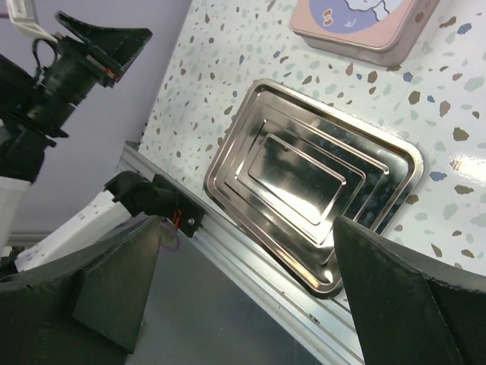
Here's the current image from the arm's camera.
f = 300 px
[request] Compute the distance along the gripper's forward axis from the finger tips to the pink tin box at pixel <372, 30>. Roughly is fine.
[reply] Estimated 13 inches.
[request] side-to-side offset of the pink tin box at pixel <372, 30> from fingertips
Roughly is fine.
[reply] 6 inches right or so.
